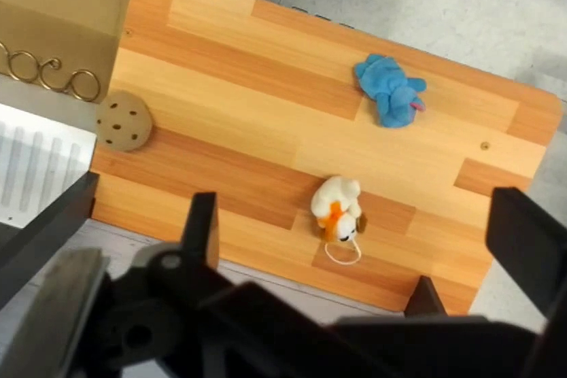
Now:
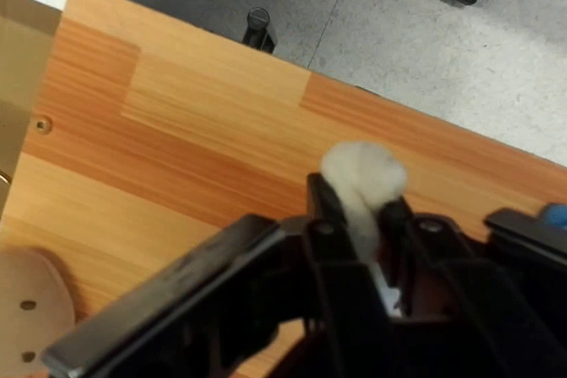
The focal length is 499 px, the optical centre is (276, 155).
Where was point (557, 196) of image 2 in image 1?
[380, 52]
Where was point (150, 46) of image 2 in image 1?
out of view
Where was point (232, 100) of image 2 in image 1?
[221, 14]
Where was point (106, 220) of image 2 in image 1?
[163, 79]
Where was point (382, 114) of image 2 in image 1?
[294, 17]
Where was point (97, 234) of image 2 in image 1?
[159, 86]
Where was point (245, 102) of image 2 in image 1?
[227, 15]
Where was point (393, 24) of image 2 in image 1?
out of view
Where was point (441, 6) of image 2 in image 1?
out of view
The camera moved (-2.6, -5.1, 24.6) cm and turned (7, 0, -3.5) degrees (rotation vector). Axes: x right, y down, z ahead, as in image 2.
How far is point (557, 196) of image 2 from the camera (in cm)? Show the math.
Same point in image 1: (380, 52)
Lens distortion: small
Without the rotation = (380, 52) rotated by (-7, 0, 3.5) degrees = (382, 121)
Parallax in x = 382 − 557 = -175 px
Pixels from centre = 382 − 276 = 106 px
Depth = (focal length × move right − pixels from centre × move ahead) ÷ parallax = (499 × (-2.6) − 106 × 24.6) ÷ (-175) = (-1297.4 − 2607.6) ÷ (-175) = -3905 ÷ (-175) = 22.3 cm
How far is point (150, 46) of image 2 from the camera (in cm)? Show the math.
Same point in image 1: out of view, so can't triangulate
Depth by eye ≈ 22.3 cm
